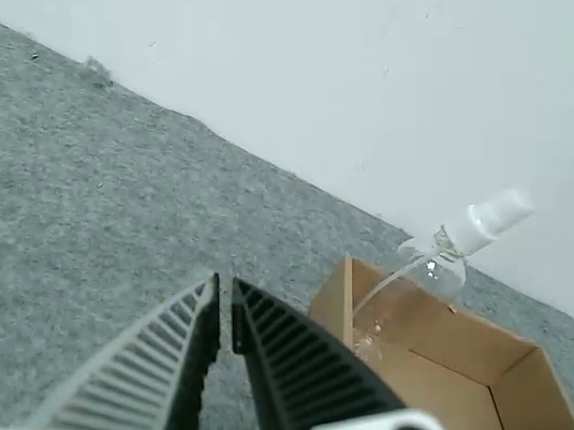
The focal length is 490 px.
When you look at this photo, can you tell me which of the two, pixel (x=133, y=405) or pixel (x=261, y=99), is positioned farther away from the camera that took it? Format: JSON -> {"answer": "pixel (x=261, y=99)"}
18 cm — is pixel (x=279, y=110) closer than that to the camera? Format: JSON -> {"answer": false}
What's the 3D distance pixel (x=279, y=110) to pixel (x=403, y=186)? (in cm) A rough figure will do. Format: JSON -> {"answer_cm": 13}
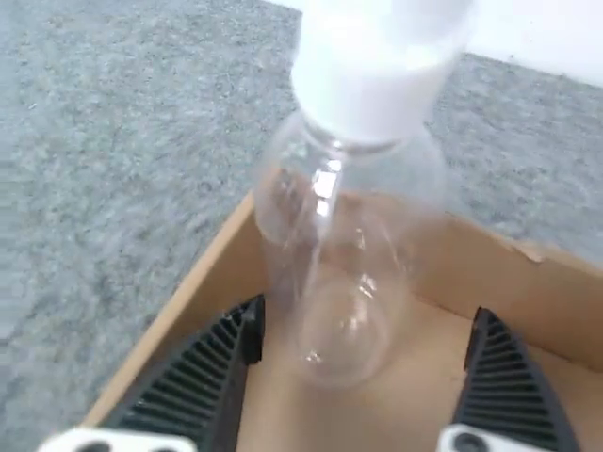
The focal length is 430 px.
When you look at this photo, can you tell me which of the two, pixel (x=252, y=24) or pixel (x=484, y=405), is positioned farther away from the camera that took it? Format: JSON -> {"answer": "pixel (x=252, y=24)"}
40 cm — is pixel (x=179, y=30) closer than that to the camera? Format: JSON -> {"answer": true}
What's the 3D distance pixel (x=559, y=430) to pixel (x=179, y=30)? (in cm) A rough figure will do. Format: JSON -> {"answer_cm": 30}
